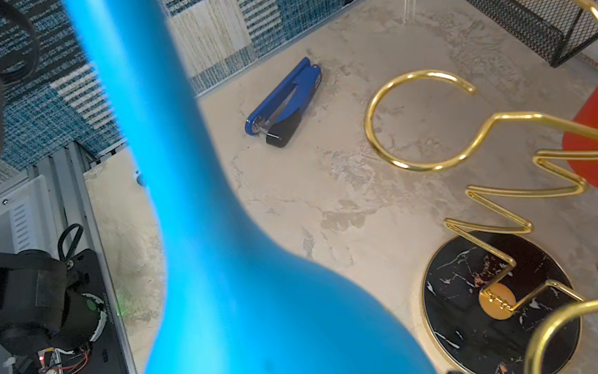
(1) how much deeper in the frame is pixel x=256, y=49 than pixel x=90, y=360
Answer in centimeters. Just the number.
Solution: 25.9
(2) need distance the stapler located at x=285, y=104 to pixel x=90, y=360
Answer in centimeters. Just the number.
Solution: 41.4
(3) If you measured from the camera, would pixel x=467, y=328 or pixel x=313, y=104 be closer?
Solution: pixel x=467, y=328
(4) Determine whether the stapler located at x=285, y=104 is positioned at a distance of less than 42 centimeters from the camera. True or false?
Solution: false
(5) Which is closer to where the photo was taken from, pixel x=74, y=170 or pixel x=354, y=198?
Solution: pixel x=354, y=198
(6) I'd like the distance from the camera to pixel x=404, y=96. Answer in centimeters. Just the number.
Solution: 53.8
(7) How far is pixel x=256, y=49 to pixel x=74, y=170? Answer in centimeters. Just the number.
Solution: 38.5
